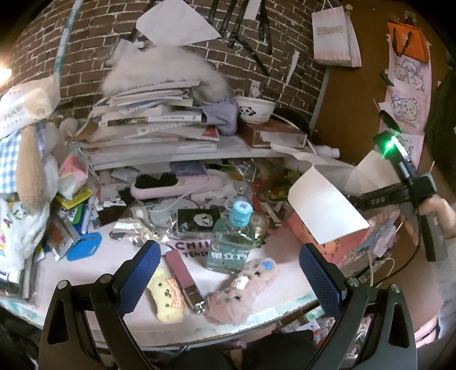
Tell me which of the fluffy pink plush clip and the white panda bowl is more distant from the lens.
The white panda bowl
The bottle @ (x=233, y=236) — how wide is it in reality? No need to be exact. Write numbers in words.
Forty-eight millimetres
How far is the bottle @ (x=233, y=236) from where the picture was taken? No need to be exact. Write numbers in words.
One hundred eighty-seven millimetres
